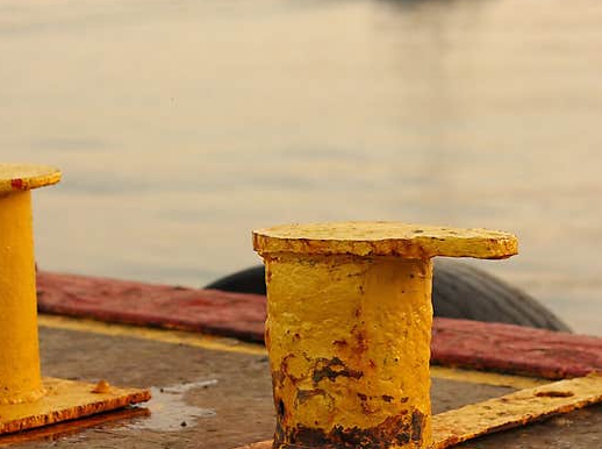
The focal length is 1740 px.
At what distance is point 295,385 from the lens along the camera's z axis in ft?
15.0

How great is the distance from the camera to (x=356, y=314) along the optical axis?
14.7ft

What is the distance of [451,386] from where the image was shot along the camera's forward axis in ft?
19.6

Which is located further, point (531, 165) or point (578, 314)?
point (531, 165)

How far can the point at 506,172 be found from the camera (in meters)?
23.6

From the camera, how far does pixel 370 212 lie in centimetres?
1967

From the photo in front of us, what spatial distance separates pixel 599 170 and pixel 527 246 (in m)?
7.20

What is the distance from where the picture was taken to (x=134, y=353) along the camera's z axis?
6.51 m

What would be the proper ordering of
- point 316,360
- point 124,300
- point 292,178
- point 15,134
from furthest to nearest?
point 15,134 > point 292,178 > point 124,300 > point 316,360

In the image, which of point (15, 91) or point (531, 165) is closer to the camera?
point (531, 165)

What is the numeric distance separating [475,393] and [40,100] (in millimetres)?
29096

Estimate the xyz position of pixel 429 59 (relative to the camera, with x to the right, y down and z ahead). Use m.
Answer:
(3.75, -4.80, 50.68)

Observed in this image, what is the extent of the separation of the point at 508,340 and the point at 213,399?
4.23 feet

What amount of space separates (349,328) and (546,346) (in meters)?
2.02

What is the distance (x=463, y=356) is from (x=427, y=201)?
14696mm

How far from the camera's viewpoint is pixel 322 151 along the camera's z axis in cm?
2604

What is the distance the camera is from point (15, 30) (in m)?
54.6

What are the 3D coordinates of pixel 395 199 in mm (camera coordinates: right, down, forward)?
(1148, -303, 21076)

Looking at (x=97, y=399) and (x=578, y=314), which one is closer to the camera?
(x=97, y=399)

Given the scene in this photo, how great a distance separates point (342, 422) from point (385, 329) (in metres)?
0.28

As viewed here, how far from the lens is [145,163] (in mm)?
23945

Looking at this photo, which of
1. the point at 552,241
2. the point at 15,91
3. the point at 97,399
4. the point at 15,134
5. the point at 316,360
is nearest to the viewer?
the point at 316,360

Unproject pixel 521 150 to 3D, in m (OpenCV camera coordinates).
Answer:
(3.36, -1.13, 26.58)
